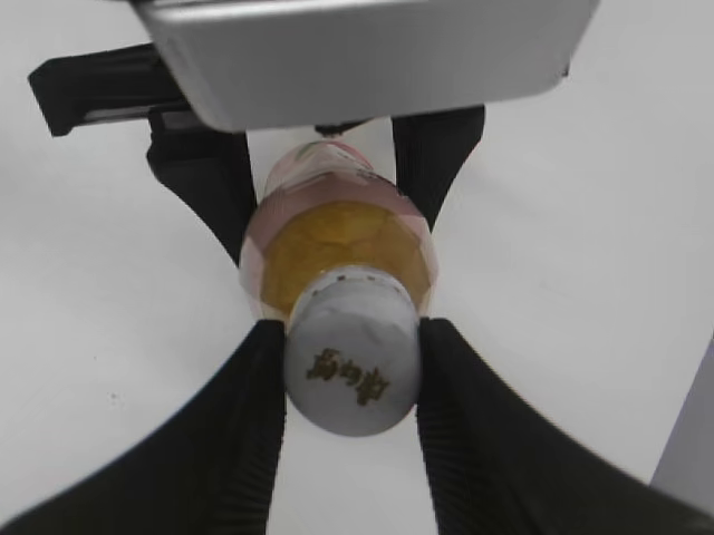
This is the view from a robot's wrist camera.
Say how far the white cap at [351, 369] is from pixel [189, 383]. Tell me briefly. Close to 23.9 centimeters.
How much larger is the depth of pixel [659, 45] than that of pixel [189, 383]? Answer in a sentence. I'd say 11.6 centimeters.
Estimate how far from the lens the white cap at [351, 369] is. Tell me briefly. Estimated at 10.1 centimeters.
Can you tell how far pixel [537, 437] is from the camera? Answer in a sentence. It's about 7.6 centimeters away.
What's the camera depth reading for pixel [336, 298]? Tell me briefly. Roughly 10.2 centimeters.
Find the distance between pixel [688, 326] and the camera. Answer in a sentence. It's 44.2 centimeters away.
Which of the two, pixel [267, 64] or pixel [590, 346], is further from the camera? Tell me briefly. Looks like pixel [590, 346].
